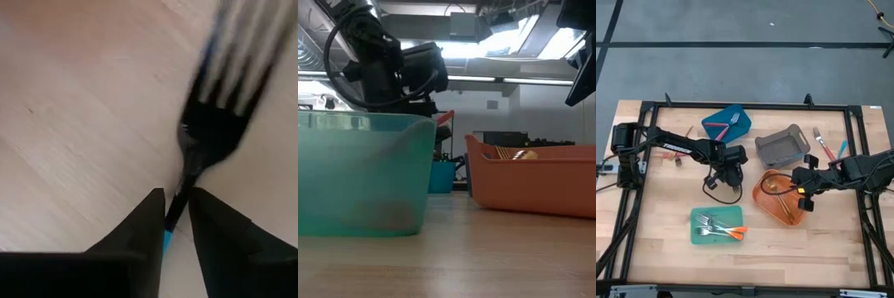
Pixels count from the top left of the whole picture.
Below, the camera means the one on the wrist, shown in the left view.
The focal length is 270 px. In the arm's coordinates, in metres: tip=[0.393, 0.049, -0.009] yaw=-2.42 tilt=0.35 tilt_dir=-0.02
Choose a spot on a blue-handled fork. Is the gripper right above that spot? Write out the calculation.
Blue-handled fork: pixel (216, 124)
Going straight down, the gripper lands at: (176, 198)
Offset right in the picture ≈ 0.016 m
Offset up in the picture ≈ 0.030 m
Picture right, in the arm's axes = (cos(yaw), sin(yaw)) = (cos(-2.42), sin(-2.42)) = (-0.751, -0.661)
Picture up, in the arm's axes = (-sin(yaw), cos(yaw)) = (0.661, -0.751)
Move = offset right * picture right + offset up * picture up = 0.016 * (-0.751, -0.661) + 0.030 * (0.661, -0.751) = (0.008, -0.033) m
Target = tip + move = (0.393, 0.049) + (0.008, -0.033) = (0.401, 0.016) m
Distance to move = sqrt(0.008^2 + (-0.033)^2) = 0.034 m
Lined up (within 0.02 m)? 0.034 >= 0.02, so no
